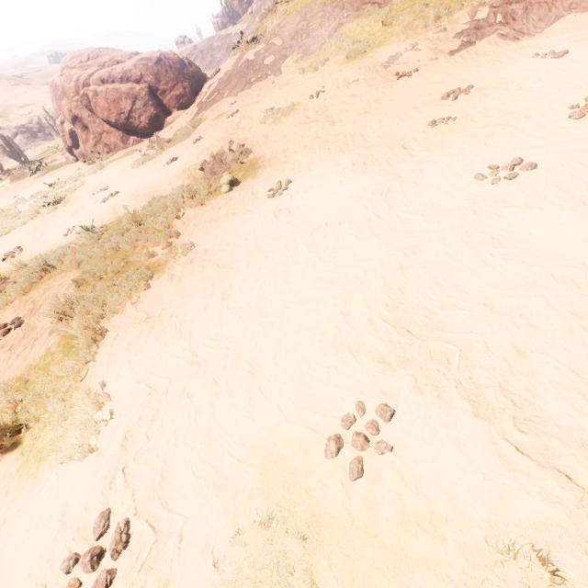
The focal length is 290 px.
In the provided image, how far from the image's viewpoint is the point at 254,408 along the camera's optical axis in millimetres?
2734

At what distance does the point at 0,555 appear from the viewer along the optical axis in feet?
8.10

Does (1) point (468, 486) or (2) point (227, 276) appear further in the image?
(2) point (227, 276)

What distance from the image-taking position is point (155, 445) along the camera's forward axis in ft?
9.07

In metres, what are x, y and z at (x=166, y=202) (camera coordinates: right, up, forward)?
(-3.17, 2.28, 7.33)

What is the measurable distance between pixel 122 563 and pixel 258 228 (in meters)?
4.44

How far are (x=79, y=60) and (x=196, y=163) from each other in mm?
16080

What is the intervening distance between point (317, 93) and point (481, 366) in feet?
29.3

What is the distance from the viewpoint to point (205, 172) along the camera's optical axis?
7.71m

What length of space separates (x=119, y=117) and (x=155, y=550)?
64.7 feet

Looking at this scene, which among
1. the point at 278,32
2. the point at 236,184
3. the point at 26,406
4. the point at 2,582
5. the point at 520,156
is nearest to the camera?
the point at 2,582

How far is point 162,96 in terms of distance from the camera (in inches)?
608

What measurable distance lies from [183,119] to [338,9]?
813 cm

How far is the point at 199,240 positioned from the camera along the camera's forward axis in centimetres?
560

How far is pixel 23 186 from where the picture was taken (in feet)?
61.2

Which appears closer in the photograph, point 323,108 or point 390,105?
point 390,105

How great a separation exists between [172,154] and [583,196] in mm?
12219

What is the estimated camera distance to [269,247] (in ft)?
15.2

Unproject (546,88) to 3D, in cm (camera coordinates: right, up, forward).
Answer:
(472, 384, 550)

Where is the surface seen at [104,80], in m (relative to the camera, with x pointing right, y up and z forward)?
(-9.89, 11.13, 15.32)

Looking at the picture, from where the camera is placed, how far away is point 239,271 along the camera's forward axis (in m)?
4.43

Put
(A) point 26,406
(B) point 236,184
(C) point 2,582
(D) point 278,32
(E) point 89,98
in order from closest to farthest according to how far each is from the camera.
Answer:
(C) point 2,582 < (A) point 26,406 < (B) point 236,184 < (D) point 278,32 < (E) point 89,98

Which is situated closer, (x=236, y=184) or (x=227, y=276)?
(x=227, y=276)
